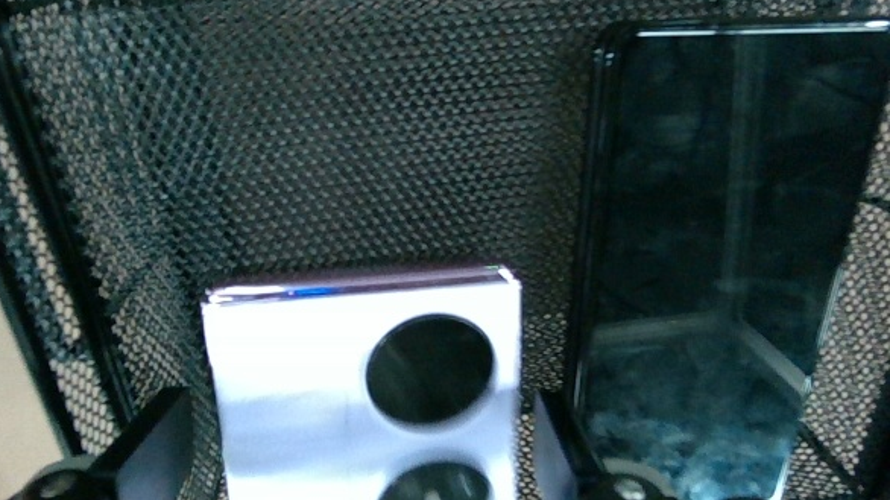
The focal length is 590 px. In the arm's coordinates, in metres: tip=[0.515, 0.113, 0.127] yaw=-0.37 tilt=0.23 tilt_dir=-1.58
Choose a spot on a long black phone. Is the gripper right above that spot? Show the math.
Long black phone: pixel (723, 266)
Going straight down, the gripper lands at: (369, 406)
Error right in the image ≈ 0.093 m
Error up in the image ≈ 0.042 m
Image right, in the arm's axes = (cos(yaw), sin(yaw)) = (cos(-0.37), sin(-0.37)) = (0.932, -0.362)
Image up, in the arm's axes = (-sin(yaw), cos(yaw)) = (0.362, 0.932)
Move = error right * image right + error up * image up = 0.093 * (0.932, -0.362) + 0.042 * (0.362, 0.932) = (0.102, 0.005) m
New position = tip + move = (0.515, 0.113) + (0.102, 0.005) = (0.617, 0.118) m
Distance to move = sqrt(0.102^2 + 0.005^2) = 0.102 m
Lined up (within 0.02 m)? 0.102 >= 0.02, so no
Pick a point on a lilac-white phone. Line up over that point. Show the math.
Lilac-white phone: pixel (362, 409)
Going straight down, the gripper lands at: (369, 406)
Error right in the image ≈ -0.002 m
Error up in the image ≈ 0.005 m
Image right, in the arm's axes = (cos(yaw), sin(yaw)) = (cos(-0.37), sin(-0.37)) = (0.932, -0.362)
Image up, in the arm's axes = (-sin(yaw), cos(yaw)) = (0.362, 0.932)
Move = error right * image right + error up * image up = -0.002 * (0.932, -0.362) + 0.005 * (0.362, 0.932) = (0.000, 0.005) m
New position = tip + move = (0.515, 0.113) + (0.000, 0.005) = (0.515, 0.118) m
Distance to move = sqrt(0.000^2 + 0.005^2) = 0.005 m
Already lined up (within 0.02 m)? 0.005 < 0.02, so yes
